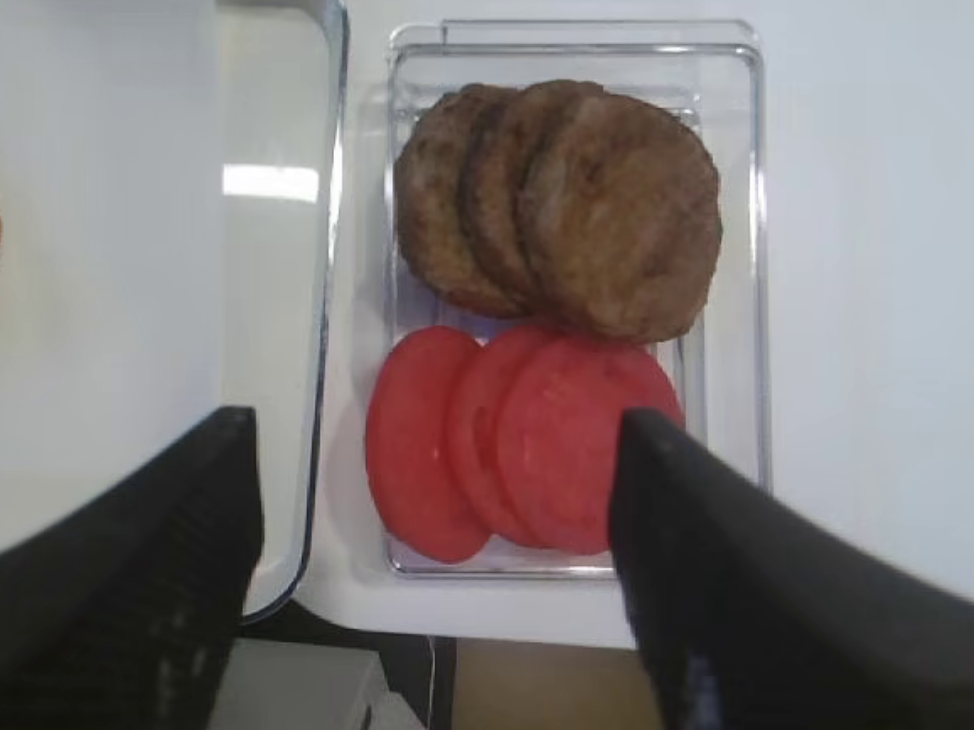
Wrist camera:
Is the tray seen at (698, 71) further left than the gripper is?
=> No
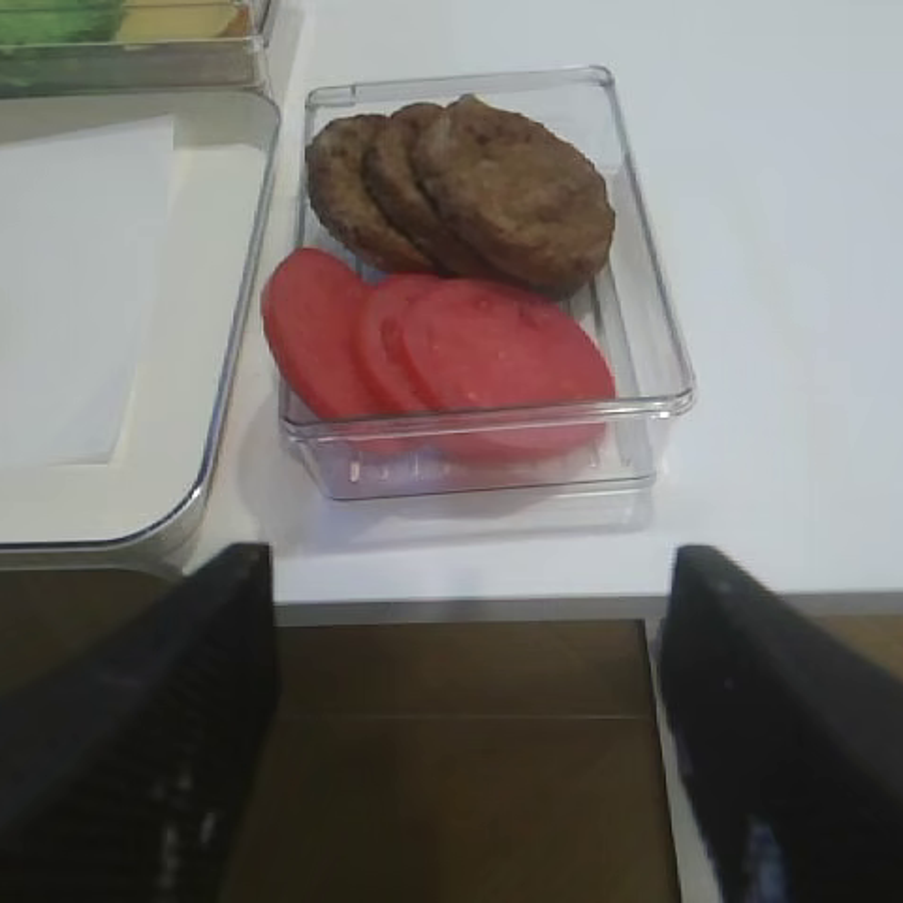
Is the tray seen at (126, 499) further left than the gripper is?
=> Yes
